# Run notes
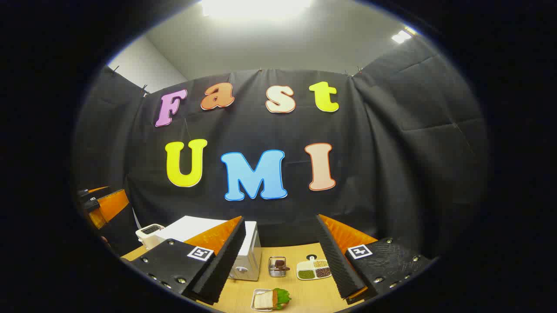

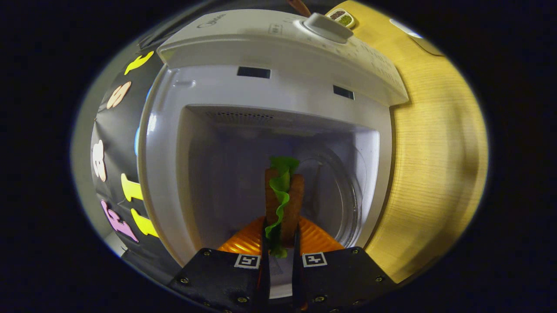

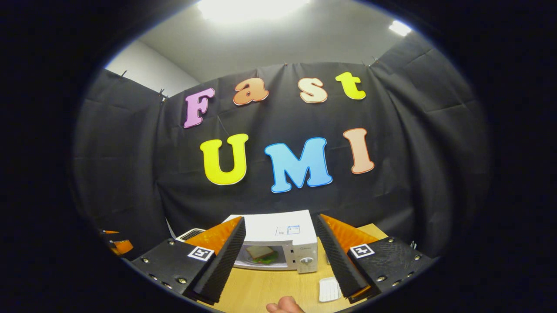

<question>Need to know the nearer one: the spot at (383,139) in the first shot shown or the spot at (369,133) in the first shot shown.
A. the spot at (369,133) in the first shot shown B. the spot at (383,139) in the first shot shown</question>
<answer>B</answer>
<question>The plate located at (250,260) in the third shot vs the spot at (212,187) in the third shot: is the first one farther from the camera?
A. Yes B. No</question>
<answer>B</answer>
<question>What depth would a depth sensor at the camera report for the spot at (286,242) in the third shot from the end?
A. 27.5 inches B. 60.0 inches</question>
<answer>A</answer>
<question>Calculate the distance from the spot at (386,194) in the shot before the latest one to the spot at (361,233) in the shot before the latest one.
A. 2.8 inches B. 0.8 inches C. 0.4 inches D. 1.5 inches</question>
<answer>A</answer>
